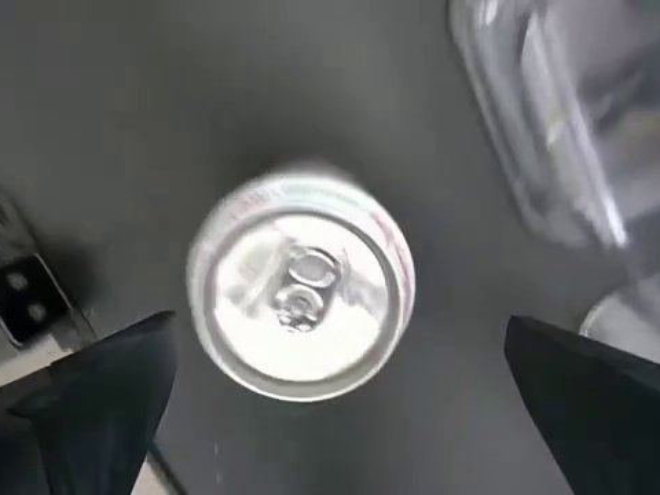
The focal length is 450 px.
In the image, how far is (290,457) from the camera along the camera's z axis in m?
0.28

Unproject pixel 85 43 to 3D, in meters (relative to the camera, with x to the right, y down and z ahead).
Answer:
(-0.124, -0.103, 0.217)

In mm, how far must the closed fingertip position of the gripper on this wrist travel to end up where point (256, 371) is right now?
39

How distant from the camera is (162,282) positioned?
0.811ft

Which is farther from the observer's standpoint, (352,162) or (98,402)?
(352,162)

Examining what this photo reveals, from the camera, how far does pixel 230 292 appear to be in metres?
0.13

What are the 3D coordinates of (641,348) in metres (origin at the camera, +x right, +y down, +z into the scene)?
(0.174, 0.057, 0.257)

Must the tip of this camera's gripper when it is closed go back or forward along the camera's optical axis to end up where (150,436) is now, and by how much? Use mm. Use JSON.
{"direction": "back", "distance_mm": 20}

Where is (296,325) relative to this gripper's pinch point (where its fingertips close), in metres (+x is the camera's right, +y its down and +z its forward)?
(-0.014, 0.004, 0.020)

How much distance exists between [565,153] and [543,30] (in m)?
0.06

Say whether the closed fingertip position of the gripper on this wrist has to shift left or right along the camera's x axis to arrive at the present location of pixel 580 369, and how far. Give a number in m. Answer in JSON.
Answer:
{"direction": "right", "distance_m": 0.042}

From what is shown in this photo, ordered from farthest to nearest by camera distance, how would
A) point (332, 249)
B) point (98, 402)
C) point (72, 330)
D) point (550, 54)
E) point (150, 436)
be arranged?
point (72, 330), point (550, 54), point (332, 249), point (150, 436), point (98, 402)

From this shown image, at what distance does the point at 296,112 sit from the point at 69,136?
122 mm

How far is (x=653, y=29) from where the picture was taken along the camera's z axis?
0.22m

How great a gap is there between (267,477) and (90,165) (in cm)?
21.6

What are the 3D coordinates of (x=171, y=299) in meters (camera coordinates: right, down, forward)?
(-0.092, 0.030, 0.250)

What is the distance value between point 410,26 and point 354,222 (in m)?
0.14

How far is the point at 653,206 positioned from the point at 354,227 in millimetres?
198

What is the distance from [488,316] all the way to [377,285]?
149 mm

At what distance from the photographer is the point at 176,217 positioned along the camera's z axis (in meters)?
0.24

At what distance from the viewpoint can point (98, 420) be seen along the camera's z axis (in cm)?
6.9

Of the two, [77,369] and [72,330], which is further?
[72,330]

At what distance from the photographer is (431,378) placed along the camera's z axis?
0.26 meters

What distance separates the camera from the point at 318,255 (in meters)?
0.12

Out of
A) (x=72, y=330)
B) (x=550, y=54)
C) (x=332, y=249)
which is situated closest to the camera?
(x=332, y=249)

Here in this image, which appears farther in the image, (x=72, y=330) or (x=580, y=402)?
(x=72, y=330)

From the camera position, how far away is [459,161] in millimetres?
233
